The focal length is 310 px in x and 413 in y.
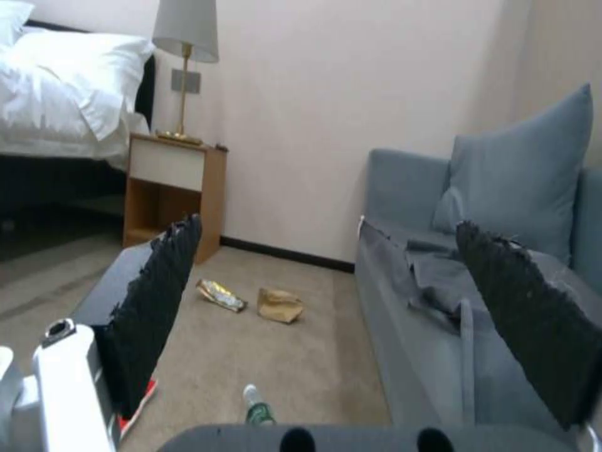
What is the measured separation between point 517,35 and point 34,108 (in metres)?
2.256

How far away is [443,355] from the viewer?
43.7cm

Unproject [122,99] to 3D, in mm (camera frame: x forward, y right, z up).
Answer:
(1312, -775, 415)

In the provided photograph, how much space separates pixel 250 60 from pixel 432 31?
3.457 feet

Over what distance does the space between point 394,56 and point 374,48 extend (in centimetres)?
12.3

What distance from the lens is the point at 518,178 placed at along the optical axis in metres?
1.171

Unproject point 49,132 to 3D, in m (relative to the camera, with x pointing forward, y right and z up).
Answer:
(1.074, -0.893, 0.251)

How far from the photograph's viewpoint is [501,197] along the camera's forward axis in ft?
4.014

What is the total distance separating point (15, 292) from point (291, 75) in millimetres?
1455

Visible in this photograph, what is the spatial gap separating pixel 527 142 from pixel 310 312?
988 millimetres

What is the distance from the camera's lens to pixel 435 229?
1584mm

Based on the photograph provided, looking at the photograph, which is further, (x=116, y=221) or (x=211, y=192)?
(x=116, y=221)

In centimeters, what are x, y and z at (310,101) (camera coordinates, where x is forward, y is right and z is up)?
(181.3, 5.4, 56.1)

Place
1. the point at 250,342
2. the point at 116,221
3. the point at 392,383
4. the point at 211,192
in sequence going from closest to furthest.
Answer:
the point at 392,383, the point at 250,342, the point at 211,192, the point at 116,221

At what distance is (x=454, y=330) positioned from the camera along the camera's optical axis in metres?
0.436

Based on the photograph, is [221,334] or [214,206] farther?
[214,206]

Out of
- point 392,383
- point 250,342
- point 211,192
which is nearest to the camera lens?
point 392,383

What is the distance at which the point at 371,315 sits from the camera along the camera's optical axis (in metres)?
1.002

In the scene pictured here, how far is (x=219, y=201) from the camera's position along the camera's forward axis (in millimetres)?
1738

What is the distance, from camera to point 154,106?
185.6 cm

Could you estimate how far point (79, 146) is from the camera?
1209 millimetres

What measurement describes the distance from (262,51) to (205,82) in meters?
0.374

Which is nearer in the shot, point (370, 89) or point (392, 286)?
point (392, 286)
